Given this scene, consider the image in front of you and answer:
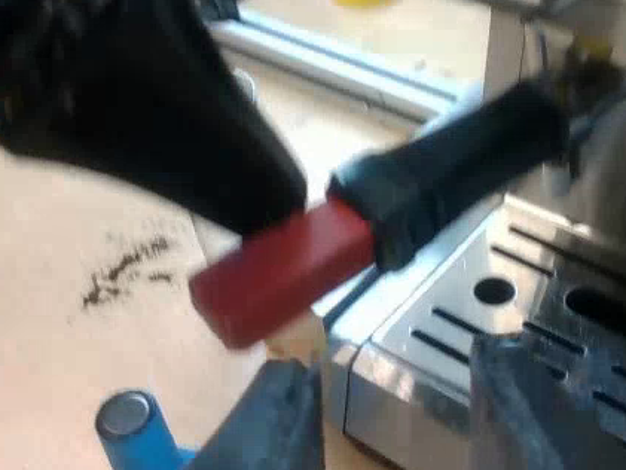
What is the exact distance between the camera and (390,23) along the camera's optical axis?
70.9 cm

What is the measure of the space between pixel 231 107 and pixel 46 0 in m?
0.051

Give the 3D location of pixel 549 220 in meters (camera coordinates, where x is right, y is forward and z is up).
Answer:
(0.116, 0.439, 0.007)

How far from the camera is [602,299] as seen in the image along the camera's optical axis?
396 mm

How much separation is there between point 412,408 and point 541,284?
8.5 cm

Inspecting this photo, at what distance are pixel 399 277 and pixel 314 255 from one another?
188 mm

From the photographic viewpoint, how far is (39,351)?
1.616 feet

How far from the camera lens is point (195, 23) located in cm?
21.7

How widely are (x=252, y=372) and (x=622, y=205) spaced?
199 mm

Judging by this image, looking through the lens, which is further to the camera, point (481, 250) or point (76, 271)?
point (76, 271)

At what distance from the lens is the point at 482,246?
0.429 meters

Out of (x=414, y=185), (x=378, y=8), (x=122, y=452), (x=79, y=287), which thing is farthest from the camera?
(x=378, y=8)

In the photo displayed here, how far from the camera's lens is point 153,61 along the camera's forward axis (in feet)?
0.685

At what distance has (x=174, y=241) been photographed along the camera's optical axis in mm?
546

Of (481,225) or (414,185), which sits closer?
(414,185)

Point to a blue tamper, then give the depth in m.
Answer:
[137,442], 0.353 m

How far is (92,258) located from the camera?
542mm

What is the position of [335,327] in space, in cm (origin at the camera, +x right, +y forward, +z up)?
(1.0, 40.3, -4.1)

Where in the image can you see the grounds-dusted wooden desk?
(6,330)
